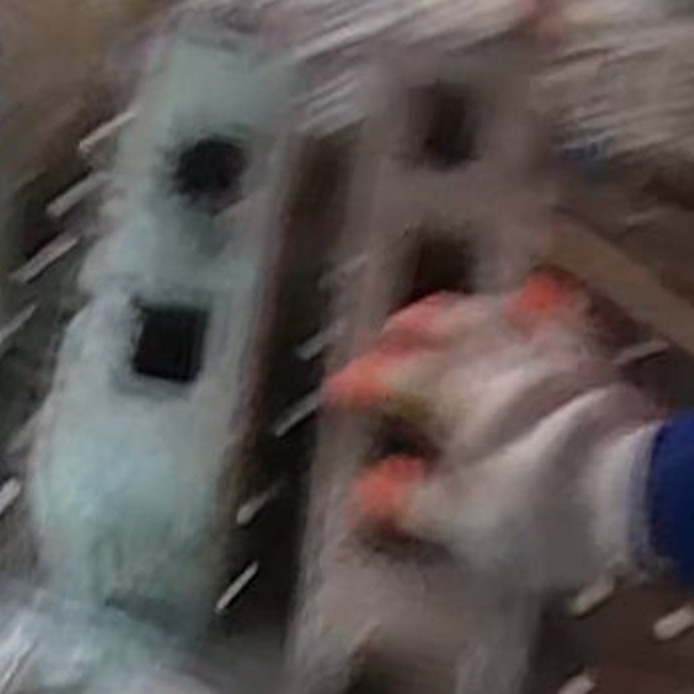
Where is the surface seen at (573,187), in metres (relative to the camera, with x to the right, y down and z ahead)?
(0.288, -0.205, 1.724)

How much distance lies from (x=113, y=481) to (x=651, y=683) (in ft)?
1.079

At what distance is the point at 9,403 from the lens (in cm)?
87.2

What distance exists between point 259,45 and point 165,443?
115.5 centimetres

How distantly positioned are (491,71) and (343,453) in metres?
1.238

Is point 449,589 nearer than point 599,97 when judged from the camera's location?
Yes

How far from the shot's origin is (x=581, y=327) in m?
0.627

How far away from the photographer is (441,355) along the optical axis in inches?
24.57

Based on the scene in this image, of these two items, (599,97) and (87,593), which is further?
(599,97)

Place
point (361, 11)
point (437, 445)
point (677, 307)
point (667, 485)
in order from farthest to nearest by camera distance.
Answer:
point (361, 11) > point (677, 307) > point (437, 445) > point (667, 485)

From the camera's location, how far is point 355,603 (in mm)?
571

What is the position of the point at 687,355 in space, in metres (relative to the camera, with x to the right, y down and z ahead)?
(0.222, 0.004, 0.899)

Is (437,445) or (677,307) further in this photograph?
(677,307)

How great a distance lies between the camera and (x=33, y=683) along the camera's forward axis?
1290 mm

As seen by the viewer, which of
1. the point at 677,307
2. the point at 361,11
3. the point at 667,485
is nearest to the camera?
the point at 667,485

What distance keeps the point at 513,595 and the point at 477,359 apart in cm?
10.8

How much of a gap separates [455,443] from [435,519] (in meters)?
0.036

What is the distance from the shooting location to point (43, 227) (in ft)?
2.991

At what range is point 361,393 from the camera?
0.616m

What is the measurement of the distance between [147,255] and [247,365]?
0.100m

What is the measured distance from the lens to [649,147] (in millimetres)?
1740

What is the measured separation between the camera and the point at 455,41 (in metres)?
1.817

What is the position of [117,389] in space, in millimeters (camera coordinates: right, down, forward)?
(-109, 19, 642)
